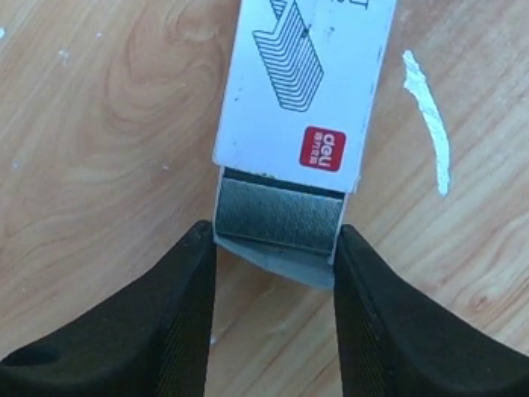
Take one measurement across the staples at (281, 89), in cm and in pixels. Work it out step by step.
Real size ≈ 3.0 cm
Edges: (228, 80), (371, 106)
Apparent size = sqrt((371 - 228)^2 + (106 - 80)^2) = 145 px
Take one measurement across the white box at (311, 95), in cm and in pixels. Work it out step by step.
Real size ≈ 3.0 cm
Edges: (228, 77), (371, 109)
Apparent size = sqrt((371 - 228)^2 + (109 - 77)^2) = 147 px
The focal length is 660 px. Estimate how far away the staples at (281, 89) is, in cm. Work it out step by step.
Depth = focal length * real size / apparent size = 660 * 3.0 / 145 = 13.7 cm
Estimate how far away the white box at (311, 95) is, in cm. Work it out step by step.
Depth = focal length * real size / apparent size = 660 * 3.0 / 147 = 13.5 cm
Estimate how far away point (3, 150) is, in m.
0.155
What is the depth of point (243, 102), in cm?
13.5
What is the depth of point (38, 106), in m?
0.154
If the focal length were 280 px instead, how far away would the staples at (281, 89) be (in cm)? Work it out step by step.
Depth = focal length * real size / apparent size = 280 * 3.0 / 145 = 5.8 cm
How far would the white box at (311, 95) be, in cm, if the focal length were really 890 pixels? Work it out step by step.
Depth = focal length * real size / apparent size = 890 * 3.0 / 147 = 18.2 cm
